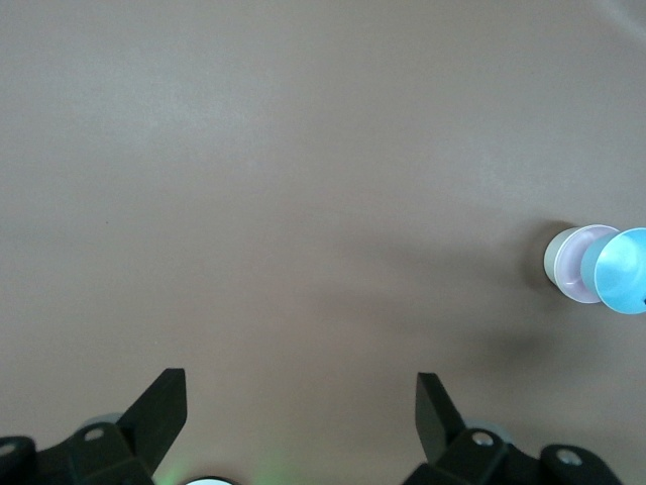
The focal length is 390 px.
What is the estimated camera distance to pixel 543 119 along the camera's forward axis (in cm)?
58.2

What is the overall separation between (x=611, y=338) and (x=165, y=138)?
0.778 meters

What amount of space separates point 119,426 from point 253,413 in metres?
0.562

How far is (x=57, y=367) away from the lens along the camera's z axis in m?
0.596

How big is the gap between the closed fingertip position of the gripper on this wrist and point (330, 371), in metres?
0.485

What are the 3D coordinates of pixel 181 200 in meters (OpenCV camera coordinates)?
(-0.210, -0.067, 0.566)

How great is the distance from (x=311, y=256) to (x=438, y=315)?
22.6 centimetres

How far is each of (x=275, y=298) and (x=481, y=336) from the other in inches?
13.47

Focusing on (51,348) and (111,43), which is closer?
(111,43)

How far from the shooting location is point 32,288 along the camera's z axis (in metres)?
0.573

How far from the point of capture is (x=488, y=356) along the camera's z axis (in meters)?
0.644

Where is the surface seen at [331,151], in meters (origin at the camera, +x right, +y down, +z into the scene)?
(0.008, -0.139, 0.568)

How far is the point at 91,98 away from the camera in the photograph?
0.533 m

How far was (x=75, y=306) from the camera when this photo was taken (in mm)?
582

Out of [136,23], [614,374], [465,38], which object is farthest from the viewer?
[614,374]

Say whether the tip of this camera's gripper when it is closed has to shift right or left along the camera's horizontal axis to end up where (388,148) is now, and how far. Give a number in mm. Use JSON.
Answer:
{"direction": "right", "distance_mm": 101}

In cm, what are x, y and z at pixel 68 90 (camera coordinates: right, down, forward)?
(-35.2, -21.3, 52.9)

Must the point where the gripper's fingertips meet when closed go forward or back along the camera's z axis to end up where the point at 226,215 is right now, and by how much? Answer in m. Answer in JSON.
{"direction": "forward", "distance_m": 0.410}

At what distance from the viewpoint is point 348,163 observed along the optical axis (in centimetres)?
57.3

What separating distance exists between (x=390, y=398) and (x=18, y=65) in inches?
28.52

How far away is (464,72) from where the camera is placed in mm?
562

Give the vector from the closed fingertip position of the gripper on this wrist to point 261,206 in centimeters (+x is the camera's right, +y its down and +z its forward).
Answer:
(-8.4, -12.1, 41.1)

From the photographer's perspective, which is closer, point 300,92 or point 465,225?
point 300,92

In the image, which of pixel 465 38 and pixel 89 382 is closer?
pixel 465 38

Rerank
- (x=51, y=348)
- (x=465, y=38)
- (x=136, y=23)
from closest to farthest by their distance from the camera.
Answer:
(x=136, y=23) → (x=465, y=38) → (x=51, y=348)

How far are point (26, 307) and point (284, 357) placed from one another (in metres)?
0.391

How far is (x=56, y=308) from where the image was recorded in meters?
0.581
